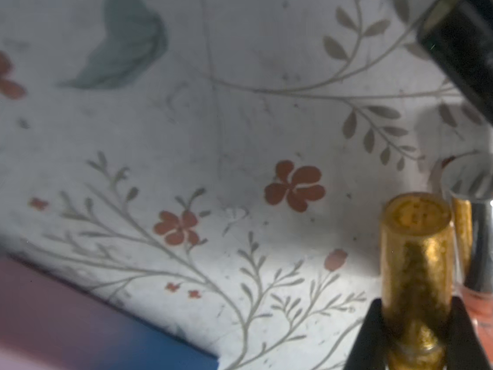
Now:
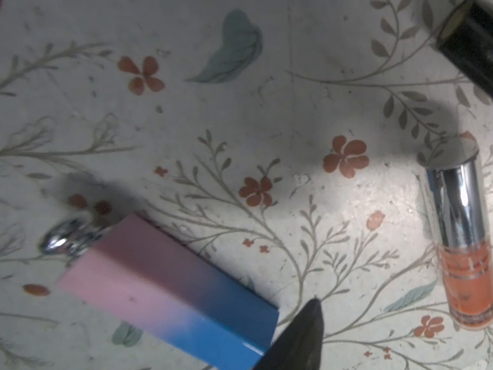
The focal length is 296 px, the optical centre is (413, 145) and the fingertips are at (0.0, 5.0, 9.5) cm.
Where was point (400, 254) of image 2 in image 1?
[368, 297]
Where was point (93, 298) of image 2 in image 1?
out of view
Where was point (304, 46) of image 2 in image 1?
[228, 42]
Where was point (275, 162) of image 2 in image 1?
[199, 192]
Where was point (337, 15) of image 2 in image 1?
[273, 0]
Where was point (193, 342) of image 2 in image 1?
out of view
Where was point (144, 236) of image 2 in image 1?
[27, 289]
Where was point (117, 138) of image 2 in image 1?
out of view
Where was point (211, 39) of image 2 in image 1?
[89, 28]
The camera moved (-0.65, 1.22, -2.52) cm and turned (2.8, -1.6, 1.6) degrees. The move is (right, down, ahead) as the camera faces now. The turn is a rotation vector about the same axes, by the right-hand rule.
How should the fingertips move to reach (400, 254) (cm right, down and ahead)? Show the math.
Match in image 1: (368, 297)
Lens distortion: small
With the camera's turn undone = (368, 297) rotated by (-2.8, 1.6, -1.6) degrees = (380, 316)
Shift in y = 316 - 254 = 62 px
Pixels from centre = 316 - 145 = 171 px
Depth = (focal length * move down - pixels from centre * move ahead) / shift = (296 * 1.22 - 171 * (-2.52)) / 62 = (361.12 - (-430.92)) / 62 = 792.04 / 62 = 12.8 cm
Right of the camera: about -0.5 cm
Down from the camera: about 4.4 cm
From the fingertips = (right, down, depth) - fingertips = (-0.5, 4.4, 12.8) - (0.0, 5.0, 9.5) = (-0.5, -0.6, 3.3) cm
Between the fingers? no
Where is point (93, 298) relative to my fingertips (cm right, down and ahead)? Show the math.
Match in image 1: out of view, so can't triangulate
Depth: about 9.6 cm
Right of the camera: about -10.4 cm
Down from the camera: about 4.7 cm
From the fingertips = (right, down, depth) - fingertips = (-10.4, 4.7, 9.6) - (0.0, 5.0, 9.5) = (-10.4, -0.3, 0.1) cm
Between the fingers? no
